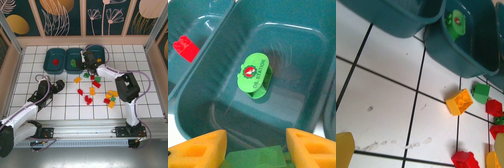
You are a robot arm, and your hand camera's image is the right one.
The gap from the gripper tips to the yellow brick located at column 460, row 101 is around 17.4 cm.
